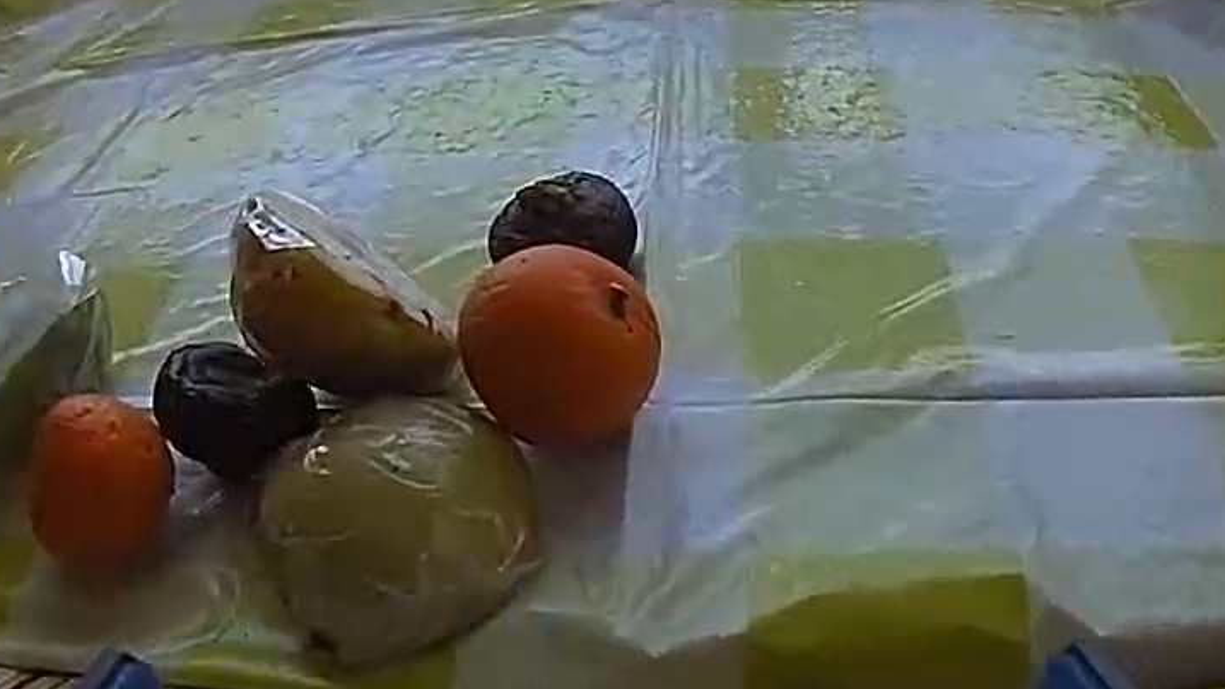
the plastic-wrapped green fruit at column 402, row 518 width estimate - 2.2 inches
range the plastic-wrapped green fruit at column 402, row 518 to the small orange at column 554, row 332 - 1.9 inches
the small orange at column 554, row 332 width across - 1.7 inches
